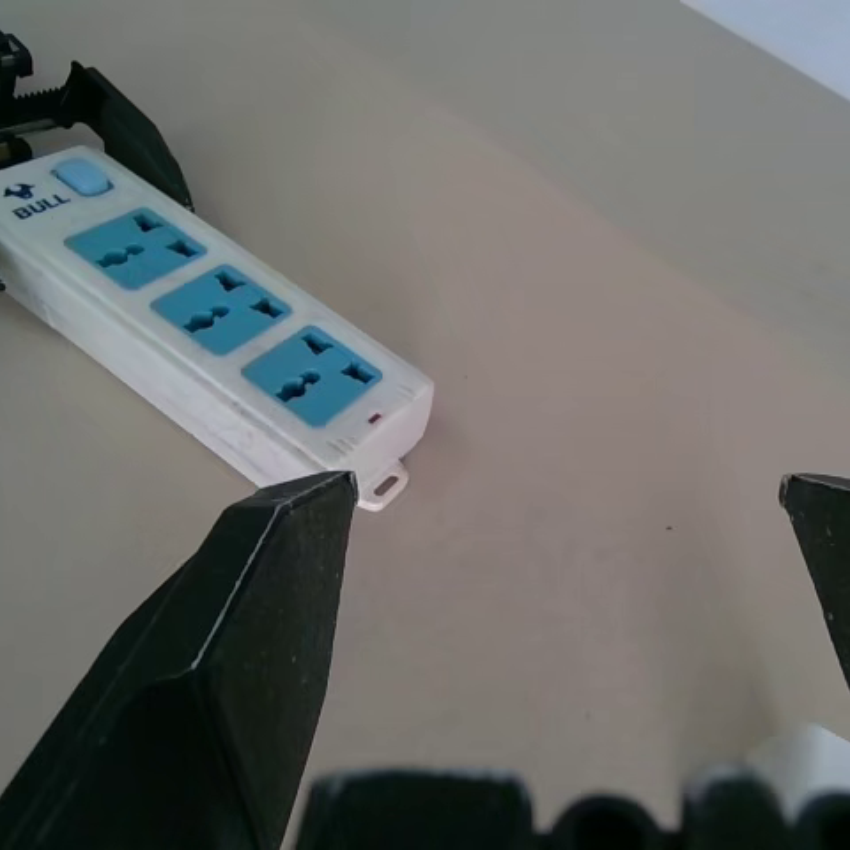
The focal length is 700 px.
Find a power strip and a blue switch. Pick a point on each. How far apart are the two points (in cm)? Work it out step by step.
Power strip: at (231, 349), depth ≈ 22.3 cm
Blue switch: at (82, 176), depth ≈ 25.1 cm
Gap across the image ≈ 9.4 cm
Depth gap = 25.1 - 22.3 = 2.8 cm
Distance = √(gap across the image² + depth gap²) = √(9.4² + 2.8²) = 9.8 cm
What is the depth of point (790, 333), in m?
0.382
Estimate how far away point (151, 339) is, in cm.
21.9
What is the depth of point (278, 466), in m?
0.219
